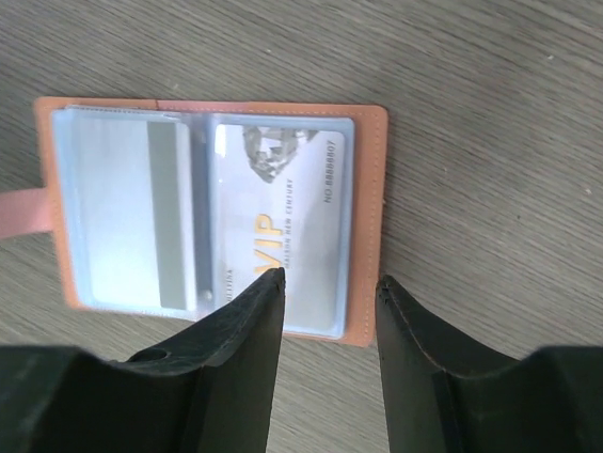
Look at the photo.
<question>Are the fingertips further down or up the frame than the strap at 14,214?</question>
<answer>down</answer>
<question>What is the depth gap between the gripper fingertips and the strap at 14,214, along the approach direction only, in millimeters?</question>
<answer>approx. 60 mm</answer>
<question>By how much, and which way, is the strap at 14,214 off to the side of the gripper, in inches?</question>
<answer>left 6.4 in</answer>
